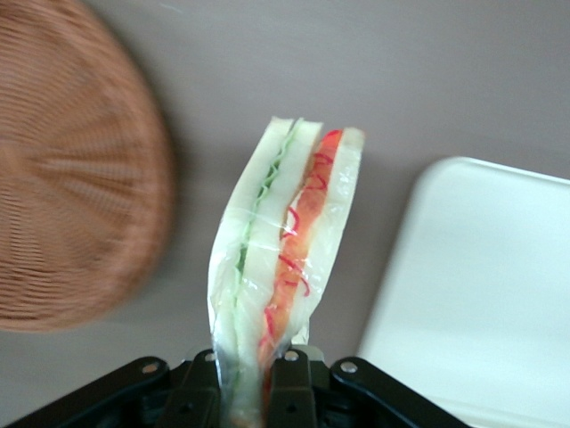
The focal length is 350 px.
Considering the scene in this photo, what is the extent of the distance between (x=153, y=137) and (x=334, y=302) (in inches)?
8.58

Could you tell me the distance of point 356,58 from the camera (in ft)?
0.874

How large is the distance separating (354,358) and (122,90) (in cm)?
21.6

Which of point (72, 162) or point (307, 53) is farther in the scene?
point (72, 162)

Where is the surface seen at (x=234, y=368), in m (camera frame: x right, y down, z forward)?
(-0.017, 0.048, 0.110)

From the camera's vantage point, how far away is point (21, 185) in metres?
0.303

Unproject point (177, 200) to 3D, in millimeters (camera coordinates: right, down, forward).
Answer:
(-99, -17, 310)

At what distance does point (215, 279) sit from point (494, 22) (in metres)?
0.278

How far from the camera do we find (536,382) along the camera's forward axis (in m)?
0.349

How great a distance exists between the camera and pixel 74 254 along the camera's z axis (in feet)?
1.053

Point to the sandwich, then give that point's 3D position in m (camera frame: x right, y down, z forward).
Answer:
(283, 259), at (-0.001, 0.014, 0.121)

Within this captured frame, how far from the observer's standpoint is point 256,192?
0.430ft

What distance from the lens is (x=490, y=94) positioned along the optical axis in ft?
0.884

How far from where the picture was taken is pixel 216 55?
27.1 cm

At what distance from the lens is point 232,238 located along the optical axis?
12.3 centimetres

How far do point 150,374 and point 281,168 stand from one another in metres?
0.084

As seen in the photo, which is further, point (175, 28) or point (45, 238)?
point (45, 238)

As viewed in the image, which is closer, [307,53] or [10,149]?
[307,53]
